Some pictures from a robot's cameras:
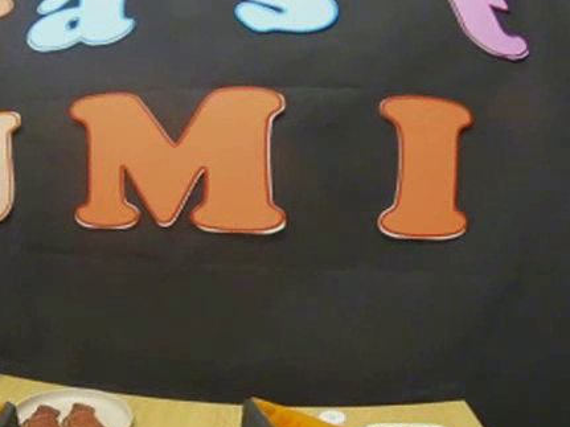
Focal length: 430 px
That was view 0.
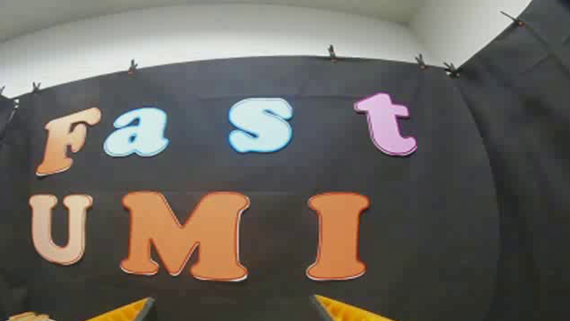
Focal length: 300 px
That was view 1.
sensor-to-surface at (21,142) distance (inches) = 29.8
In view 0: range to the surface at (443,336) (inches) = 26.4
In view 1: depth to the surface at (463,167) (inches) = 33.6
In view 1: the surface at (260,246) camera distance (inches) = 27.4
